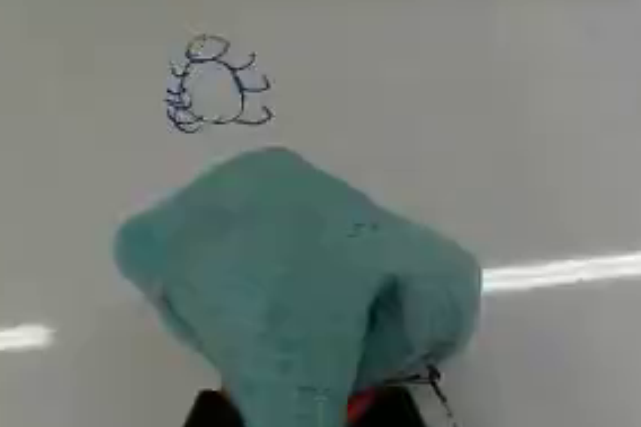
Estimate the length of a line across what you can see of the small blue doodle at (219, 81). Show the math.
Physical size ≈ 6.9 cm
Edge pixels: (168, 87), (262, 76)
Apparent size = √((262 - 168)² + (87 - 76)²) = 95 px
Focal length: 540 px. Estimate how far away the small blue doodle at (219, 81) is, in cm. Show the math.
Depth = focal length · physical size / apparent size = 540 · 6.9 / 95 = 39.2 cm
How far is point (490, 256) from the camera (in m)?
0.317
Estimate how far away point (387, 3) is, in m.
0.417
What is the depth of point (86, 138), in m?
0.372
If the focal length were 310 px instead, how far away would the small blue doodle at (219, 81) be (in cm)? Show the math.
Depth = focal length · physical size / apparent size = 310 · 6.9 / 95 = 22.5 cm
